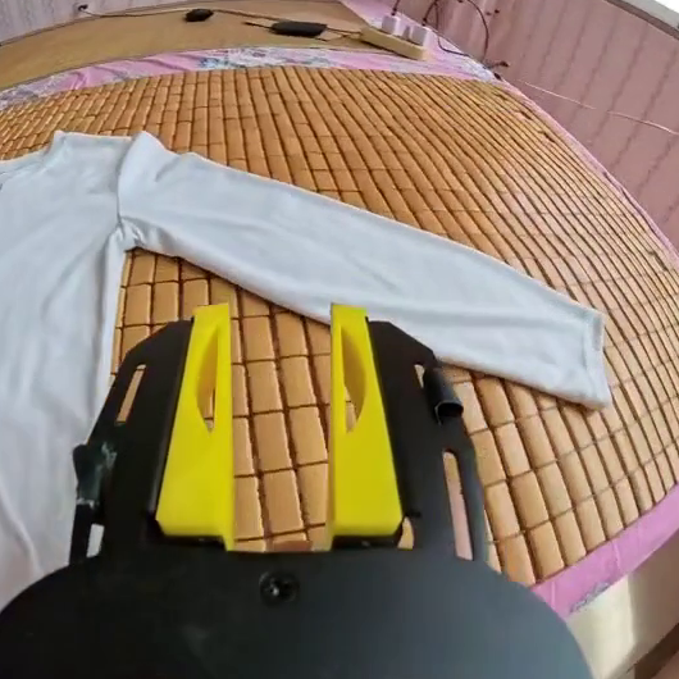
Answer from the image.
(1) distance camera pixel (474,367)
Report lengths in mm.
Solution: 276mm.
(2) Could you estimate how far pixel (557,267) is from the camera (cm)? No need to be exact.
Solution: 37cm.
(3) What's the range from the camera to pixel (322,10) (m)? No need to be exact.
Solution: 0.96m.
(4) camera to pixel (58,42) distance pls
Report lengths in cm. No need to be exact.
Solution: 67cm.
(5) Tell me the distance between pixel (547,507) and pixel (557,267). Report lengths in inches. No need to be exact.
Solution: 10in.
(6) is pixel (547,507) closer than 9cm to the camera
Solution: No.
